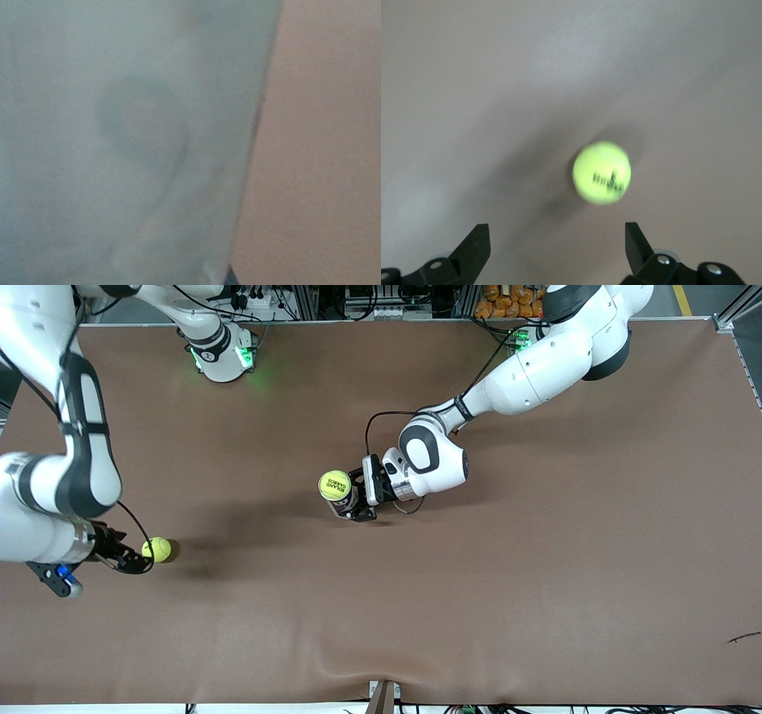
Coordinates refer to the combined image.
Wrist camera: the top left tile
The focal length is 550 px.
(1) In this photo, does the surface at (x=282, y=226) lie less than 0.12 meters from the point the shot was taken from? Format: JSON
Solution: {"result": false}
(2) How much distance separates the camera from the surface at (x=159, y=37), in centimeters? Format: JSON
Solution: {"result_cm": 7.4}
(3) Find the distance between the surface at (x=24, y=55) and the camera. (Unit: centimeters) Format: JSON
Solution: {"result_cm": 6.5}
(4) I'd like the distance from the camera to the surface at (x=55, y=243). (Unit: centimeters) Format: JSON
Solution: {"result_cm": 8.4}
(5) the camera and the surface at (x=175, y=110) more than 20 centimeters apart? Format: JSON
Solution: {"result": false}
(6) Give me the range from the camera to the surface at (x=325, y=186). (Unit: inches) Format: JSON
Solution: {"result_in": 12.2}
